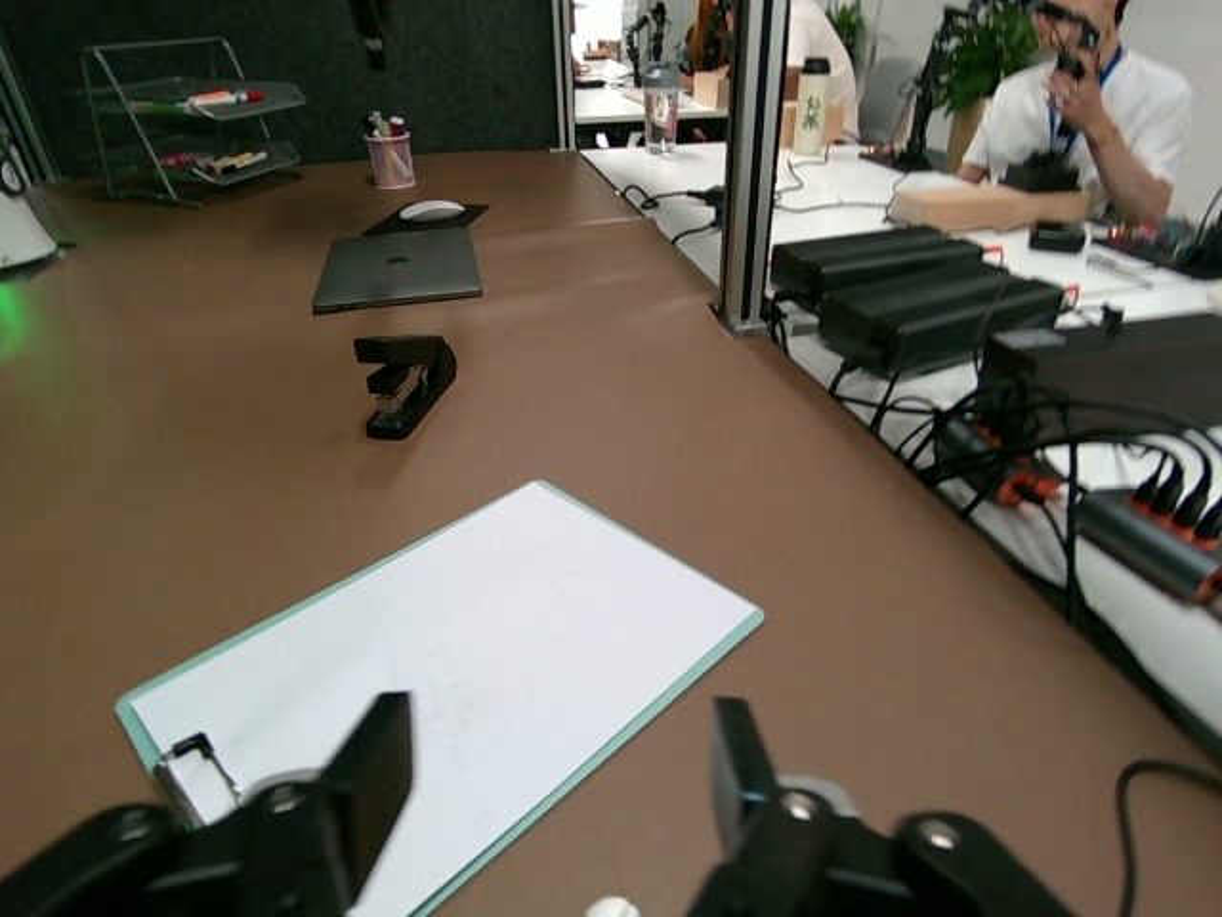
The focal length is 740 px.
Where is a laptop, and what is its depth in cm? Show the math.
Location: (392, 268)
Endpoints: (321, 277), (477, 260)
Size in the image = √((477 − 321)² + (277 − 260)²) = 157 px
Actual size ≈ 21.3 cm
Depth = focal length × actual size ÷ size in the image = 740 × 21.3 ÷ 157 = 100.4 cm
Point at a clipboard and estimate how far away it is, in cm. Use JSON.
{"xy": [541, 631], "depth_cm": 44.6}
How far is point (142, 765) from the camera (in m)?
0.373
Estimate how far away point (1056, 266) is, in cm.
103.8
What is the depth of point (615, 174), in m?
1.593
